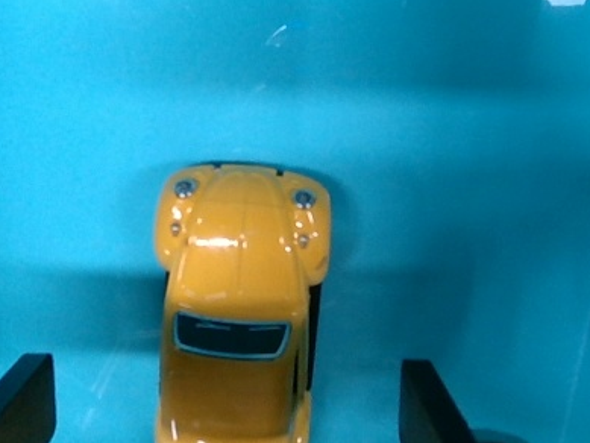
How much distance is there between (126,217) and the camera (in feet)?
0.594

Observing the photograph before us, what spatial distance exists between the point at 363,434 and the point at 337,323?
4.4cm

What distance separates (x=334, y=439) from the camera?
21.0 centimetres

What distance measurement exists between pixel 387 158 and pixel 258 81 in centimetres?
4.4

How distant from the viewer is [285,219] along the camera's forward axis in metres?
0.157

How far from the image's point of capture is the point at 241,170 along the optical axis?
16.4 centimetres

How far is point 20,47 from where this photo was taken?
16.1 cm

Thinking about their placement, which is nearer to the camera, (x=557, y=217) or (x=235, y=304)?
(x=235, y=304)

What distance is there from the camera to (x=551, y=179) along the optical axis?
0.172 meters

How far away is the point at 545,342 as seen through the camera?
0.192m

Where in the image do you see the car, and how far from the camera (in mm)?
[231,301], 156 mm

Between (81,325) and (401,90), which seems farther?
(81,325)

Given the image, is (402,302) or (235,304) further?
(402,302)

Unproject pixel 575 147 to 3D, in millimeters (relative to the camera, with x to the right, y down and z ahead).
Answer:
(79, -21, 168)

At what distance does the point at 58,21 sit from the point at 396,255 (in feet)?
0.397

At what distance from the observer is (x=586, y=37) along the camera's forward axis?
157 millimetres

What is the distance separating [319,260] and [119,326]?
0.077 metres

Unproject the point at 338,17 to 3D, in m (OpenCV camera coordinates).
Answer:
(0.012, -0.056, 0.157)
